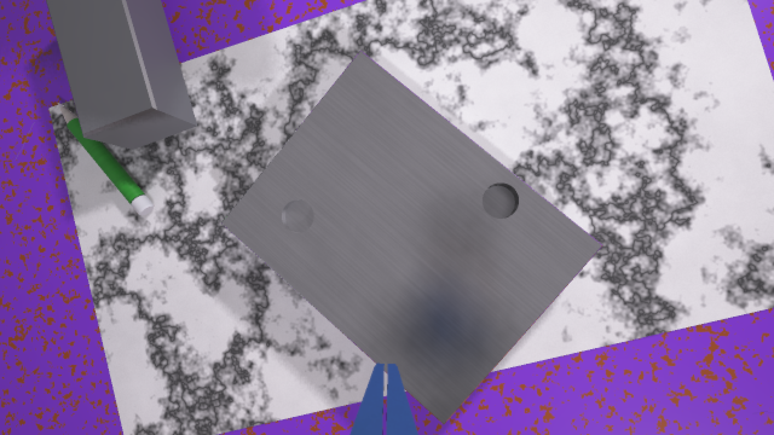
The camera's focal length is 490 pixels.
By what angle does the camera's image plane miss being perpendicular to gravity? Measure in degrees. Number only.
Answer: 8
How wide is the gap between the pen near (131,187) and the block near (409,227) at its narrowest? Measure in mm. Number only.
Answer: 60
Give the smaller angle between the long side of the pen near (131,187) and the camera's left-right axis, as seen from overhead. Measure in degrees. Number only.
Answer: 48
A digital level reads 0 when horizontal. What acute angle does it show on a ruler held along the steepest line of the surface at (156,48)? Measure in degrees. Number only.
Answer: 90
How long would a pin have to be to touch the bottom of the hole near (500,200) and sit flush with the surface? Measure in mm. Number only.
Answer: 16
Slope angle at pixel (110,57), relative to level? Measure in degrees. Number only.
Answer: 0
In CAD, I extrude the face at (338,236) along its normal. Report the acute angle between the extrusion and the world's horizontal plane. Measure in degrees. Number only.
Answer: 90
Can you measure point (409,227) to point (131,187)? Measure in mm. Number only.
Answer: 176
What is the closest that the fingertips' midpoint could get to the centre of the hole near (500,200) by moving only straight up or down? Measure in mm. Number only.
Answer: 65
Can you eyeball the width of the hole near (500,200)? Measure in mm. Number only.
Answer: 18
